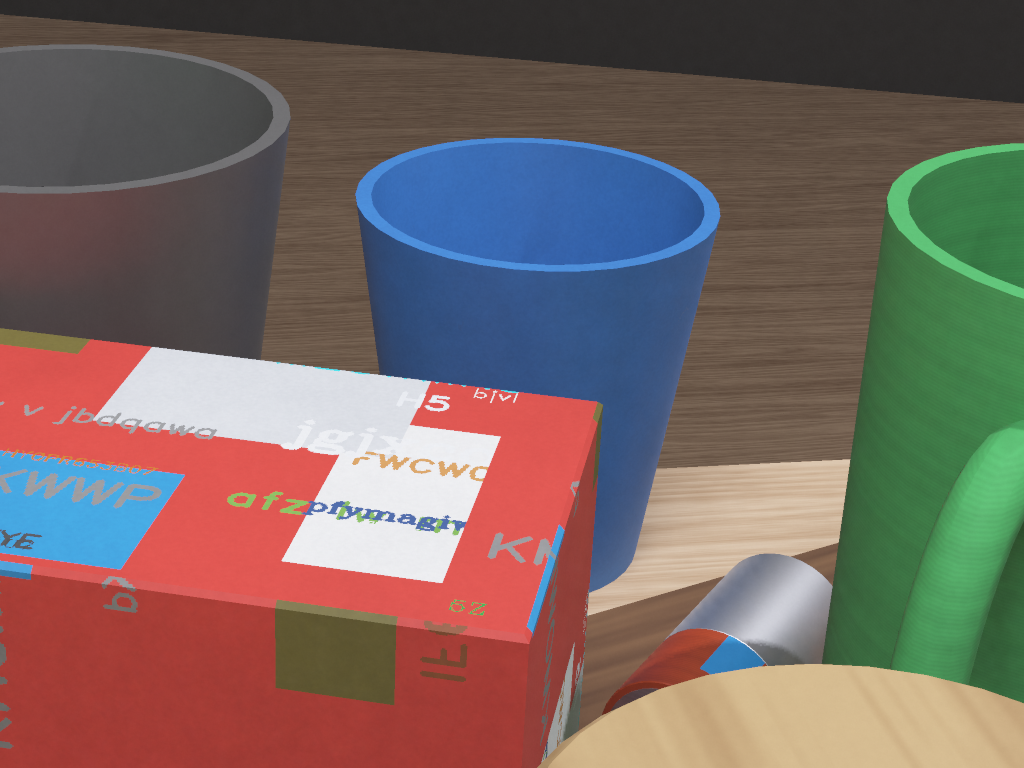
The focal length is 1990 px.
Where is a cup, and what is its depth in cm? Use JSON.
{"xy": [539, 308], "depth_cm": 35.9}
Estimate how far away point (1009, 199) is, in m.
0.32
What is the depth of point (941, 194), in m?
0.31
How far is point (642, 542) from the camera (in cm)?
42.2
